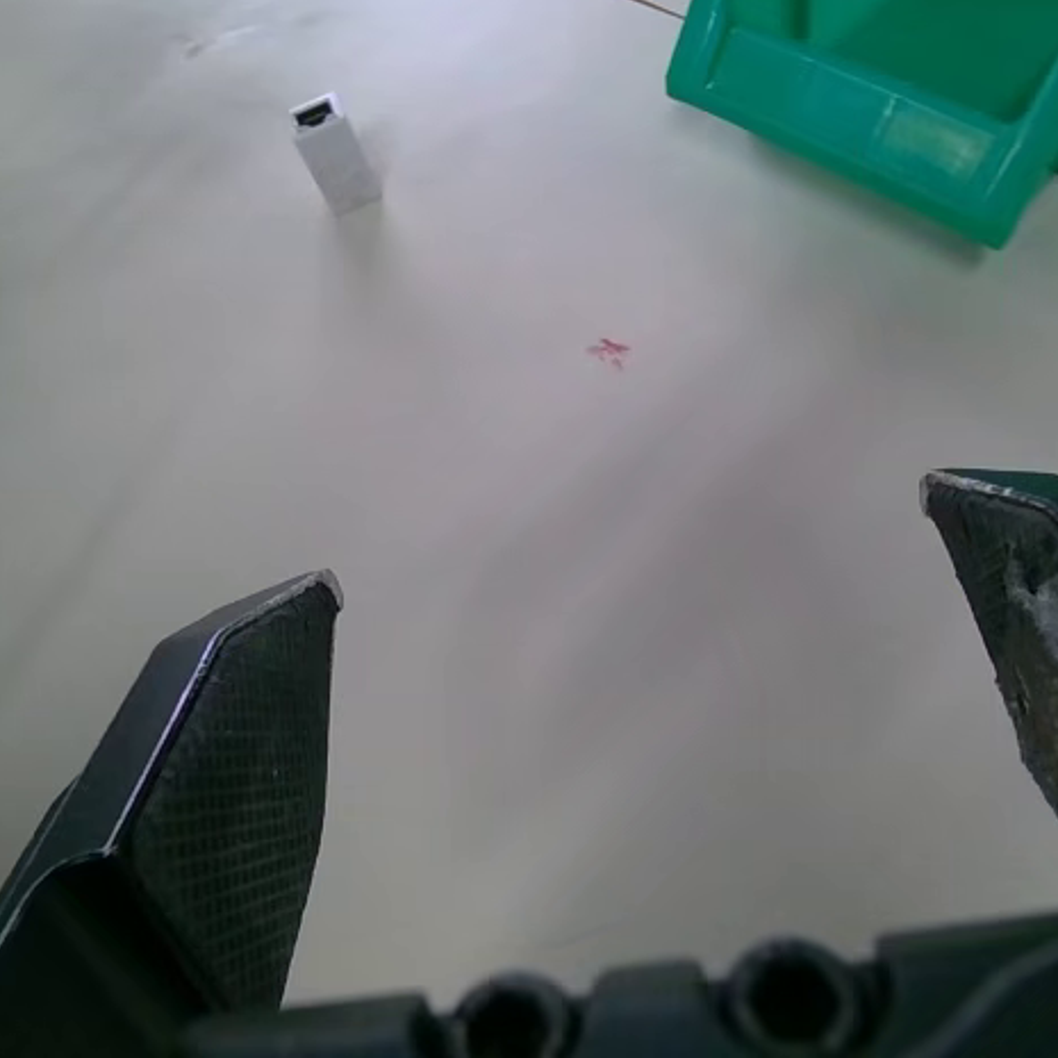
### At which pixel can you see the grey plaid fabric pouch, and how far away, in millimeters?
not found

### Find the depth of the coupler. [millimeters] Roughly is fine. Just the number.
300

